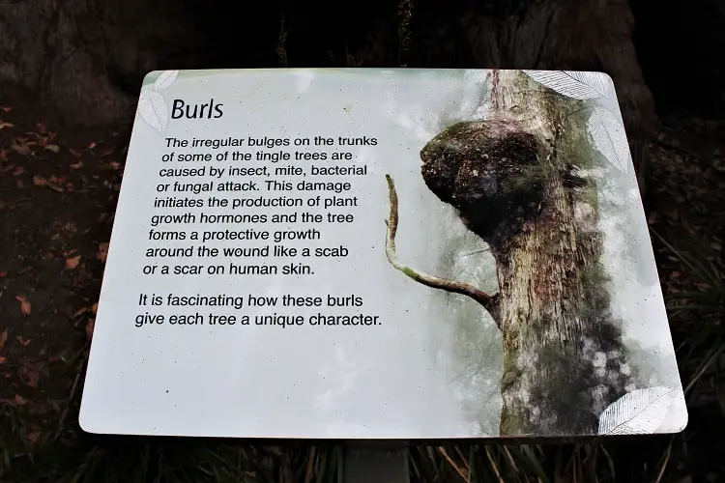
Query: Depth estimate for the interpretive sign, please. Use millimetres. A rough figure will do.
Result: about 873 mm
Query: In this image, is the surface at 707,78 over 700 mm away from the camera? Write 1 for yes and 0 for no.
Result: 1
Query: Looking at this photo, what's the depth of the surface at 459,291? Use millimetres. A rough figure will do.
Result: about 865 mm
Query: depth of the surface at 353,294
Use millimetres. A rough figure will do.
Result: about 857 mm
